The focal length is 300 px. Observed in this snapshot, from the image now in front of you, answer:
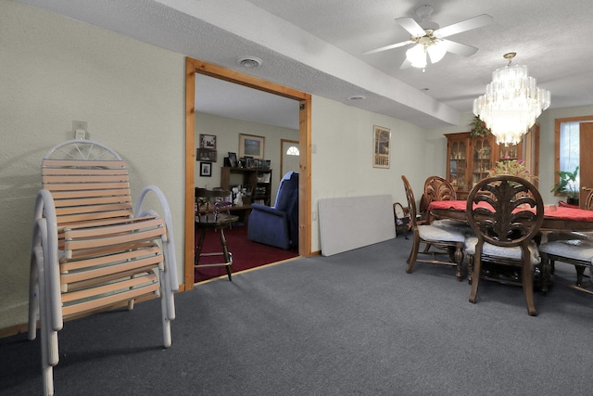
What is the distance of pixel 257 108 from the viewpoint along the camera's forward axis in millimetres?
5543

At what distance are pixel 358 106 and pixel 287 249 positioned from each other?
226 centimetres

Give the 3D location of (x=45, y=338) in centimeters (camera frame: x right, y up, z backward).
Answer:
(-108, -61, -129)

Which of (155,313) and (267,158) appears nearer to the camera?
(155,313)

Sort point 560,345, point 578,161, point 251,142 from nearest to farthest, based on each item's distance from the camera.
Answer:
point 560,345, point 578,161, point 251,142

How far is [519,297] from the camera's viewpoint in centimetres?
246

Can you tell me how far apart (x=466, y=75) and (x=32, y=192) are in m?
4.45

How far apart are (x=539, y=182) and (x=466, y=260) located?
3.75 metres

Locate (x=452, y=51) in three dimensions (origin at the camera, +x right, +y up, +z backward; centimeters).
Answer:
(125, 117, -239)

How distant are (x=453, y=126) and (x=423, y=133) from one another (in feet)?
1.74

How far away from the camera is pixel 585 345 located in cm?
175

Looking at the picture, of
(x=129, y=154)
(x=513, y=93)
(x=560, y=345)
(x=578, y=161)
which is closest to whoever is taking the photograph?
(x=560, y=345)

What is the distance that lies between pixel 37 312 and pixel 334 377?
1.77m

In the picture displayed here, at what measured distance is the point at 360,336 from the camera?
6.00ft

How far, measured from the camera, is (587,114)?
477 centimetres

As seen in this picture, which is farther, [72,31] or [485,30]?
[485,30]

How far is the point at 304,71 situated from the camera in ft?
9.48

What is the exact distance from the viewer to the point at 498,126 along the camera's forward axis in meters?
3.30

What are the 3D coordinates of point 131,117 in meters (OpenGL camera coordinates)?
(-1.26, 0.61, -2.28)

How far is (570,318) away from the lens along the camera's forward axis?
2.08 m

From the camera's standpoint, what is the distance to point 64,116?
200 centimetres

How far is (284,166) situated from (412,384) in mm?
6482

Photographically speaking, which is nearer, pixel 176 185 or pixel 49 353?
pixel 49 353
